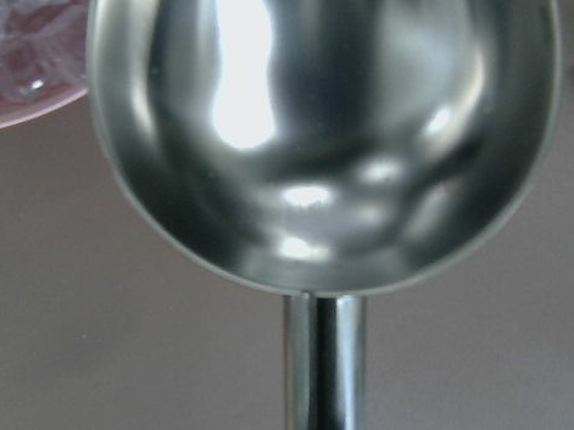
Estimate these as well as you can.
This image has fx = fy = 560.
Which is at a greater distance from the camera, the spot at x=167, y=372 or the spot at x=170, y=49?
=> The spot at x=167, y=372.
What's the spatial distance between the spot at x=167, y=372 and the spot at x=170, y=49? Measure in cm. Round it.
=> 21 cm.
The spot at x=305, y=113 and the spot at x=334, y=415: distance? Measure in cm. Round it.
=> 7 cm.
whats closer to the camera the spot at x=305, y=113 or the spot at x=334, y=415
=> The spot at x=334, y=415.
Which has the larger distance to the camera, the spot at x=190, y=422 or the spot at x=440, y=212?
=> The spot at x=190, y=422.
